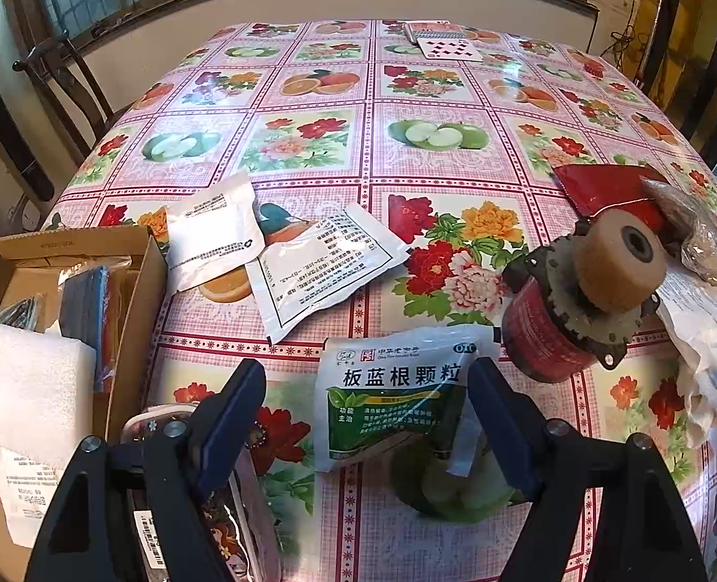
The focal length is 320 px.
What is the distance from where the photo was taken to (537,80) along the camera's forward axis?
1.075ft

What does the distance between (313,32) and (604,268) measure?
0.580 m

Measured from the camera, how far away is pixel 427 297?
0.175m

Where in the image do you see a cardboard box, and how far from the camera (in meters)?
(135,300), 0.142 meters

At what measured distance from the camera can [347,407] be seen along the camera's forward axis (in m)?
0.134

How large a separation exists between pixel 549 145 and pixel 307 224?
0.235 meters

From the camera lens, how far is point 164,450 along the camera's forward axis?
6.5cm

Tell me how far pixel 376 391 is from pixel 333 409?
2.1cm

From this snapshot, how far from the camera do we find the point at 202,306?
177mm

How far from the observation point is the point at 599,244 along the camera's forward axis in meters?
0.083

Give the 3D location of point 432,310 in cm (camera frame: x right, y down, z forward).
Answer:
(4.0, 1.1, 17.1)

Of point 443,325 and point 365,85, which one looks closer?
point 443,325

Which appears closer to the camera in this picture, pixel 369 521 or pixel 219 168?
pixel 369 521

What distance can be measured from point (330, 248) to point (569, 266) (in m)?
0.123

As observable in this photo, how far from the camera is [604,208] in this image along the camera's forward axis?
0.180 m

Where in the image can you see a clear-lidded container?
(214, 510)

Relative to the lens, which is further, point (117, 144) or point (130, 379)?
point (117, 144)

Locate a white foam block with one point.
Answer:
[35, 384]

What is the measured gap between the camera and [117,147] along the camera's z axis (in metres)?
0.255

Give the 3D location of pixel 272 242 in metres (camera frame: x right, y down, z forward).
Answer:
(-0.054, -0.030, 0.198)

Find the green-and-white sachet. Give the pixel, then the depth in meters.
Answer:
(393, 394), 0.130 meters
